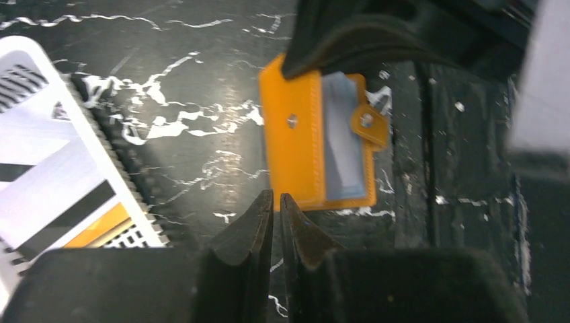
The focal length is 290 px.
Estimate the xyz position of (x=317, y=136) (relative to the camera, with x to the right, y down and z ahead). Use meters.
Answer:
(0.020, -0.015, 0.156)

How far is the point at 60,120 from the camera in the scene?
216 mm

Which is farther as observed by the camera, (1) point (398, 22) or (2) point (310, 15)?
(2) point (310, 15)

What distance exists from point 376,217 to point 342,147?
0.205 ft

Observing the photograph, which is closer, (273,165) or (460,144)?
(273,165)

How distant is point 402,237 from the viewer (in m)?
0.230

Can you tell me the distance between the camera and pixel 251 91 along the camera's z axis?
235mm

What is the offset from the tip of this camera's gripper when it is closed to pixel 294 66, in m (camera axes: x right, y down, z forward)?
(0.011, -0.074, 0.019)

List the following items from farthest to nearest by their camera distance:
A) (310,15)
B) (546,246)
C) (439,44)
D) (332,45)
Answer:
(546,246) → (310,15) → (332,45) → (439,44)

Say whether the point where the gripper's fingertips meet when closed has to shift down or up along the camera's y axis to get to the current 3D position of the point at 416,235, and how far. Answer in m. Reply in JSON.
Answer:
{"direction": "down", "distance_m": 0.039}

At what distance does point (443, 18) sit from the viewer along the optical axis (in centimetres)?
7.8

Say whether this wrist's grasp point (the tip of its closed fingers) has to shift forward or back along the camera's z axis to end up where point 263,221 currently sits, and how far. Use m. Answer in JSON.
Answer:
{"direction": "back", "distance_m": 0.047}

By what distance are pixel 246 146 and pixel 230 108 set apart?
3.4cm

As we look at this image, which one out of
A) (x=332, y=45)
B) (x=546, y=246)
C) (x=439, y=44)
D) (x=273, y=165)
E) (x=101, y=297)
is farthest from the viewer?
(x=546, y=246)

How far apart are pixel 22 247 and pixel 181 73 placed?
17.0 centimetres

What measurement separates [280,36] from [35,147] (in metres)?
0.200

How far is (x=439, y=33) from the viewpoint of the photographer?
0.264 ft

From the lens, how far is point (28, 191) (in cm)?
19.8

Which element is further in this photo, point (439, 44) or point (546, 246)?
point (546, 246)

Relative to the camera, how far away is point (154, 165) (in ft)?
0.757

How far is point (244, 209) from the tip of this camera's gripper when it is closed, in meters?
0.084

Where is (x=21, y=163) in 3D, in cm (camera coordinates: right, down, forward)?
(-18.0, -0.1, 20.0)

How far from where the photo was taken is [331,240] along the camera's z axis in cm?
8.8

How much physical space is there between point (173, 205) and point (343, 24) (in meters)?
0.180

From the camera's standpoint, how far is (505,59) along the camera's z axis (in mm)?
92

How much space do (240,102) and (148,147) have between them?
81mm

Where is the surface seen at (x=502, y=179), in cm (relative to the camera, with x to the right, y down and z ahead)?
(17.7, 1.2, 22.8)
